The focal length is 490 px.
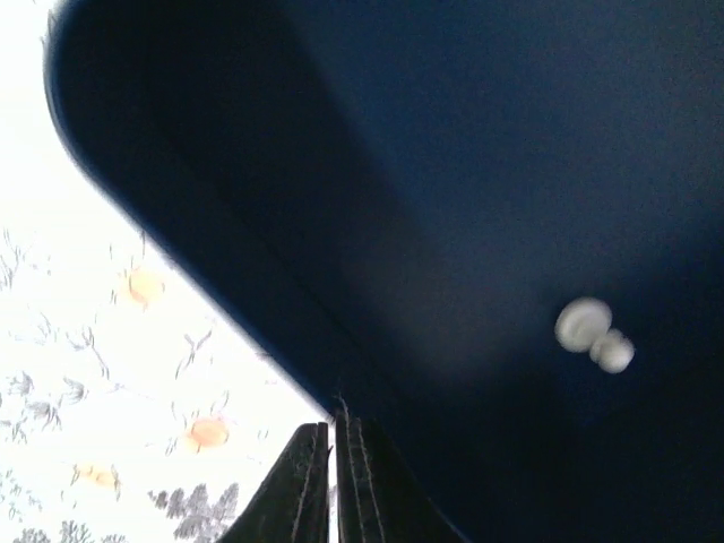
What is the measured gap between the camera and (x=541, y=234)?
0.14m

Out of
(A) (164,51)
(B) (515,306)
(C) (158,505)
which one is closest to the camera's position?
(A) (164,51)

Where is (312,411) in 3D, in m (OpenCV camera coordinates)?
(-0.017, 0.048, 0.166)

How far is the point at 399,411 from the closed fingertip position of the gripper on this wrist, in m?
0.05

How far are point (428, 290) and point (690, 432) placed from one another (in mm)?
90

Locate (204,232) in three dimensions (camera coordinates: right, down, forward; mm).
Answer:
(-37, -9, 112)

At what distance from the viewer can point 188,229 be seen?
0.352ft

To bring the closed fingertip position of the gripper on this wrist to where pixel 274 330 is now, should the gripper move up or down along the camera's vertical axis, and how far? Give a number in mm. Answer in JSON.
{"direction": "up", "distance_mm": 21}

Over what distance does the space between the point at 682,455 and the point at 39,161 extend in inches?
7.96

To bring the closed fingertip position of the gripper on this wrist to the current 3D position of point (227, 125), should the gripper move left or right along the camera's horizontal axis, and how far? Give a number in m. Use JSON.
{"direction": "left", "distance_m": 0.030}

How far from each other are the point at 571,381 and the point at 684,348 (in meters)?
0.04

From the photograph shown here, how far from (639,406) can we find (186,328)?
0.491ft

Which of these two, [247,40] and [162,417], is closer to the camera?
[247,40]

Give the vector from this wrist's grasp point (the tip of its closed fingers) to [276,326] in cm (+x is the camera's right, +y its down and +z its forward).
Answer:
(-1.7, -2.2, 1.9)

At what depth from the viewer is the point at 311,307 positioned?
5.34 inches

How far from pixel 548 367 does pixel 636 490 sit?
0.04 metres

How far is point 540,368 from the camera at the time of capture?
0.530 feet

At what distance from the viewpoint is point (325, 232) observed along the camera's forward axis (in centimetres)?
13.4

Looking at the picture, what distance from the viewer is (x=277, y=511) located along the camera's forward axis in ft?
0.20

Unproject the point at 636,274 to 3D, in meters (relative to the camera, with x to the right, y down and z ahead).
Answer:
(0.084, 0.001, 0.153)

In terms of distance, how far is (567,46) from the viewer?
121mm

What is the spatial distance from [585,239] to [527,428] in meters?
0.07

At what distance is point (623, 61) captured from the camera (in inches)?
4.92

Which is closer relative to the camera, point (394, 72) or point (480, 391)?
point (394, 72)

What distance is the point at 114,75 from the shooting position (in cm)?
10.1

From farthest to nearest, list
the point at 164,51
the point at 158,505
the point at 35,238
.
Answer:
the point at 158,505
the point at 35,238
the point at 164,51
